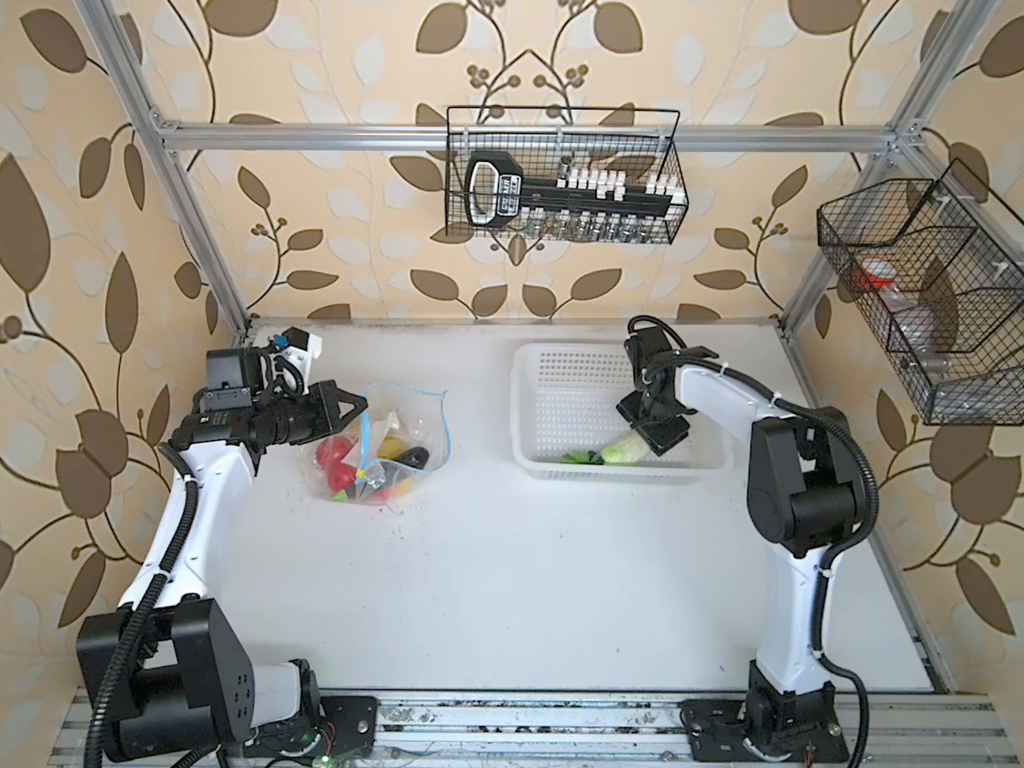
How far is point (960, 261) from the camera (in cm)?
78.3
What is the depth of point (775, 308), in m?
1.237
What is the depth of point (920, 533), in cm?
90.1
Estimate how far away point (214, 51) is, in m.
0.851
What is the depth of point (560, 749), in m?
0.739
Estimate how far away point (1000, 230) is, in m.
0.758
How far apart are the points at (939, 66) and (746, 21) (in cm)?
29.3
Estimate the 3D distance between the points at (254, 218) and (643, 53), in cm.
71.4
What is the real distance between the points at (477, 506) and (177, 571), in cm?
56.9
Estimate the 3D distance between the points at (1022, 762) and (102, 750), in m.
1.031
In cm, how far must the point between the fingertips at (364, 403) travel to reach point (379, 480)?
11.4
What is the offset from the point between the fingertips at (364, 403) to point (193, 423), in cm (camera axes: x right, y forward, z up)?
-12.8, -22.7, -1.2
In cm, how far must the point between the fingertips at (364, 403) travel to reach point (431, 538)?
26.7
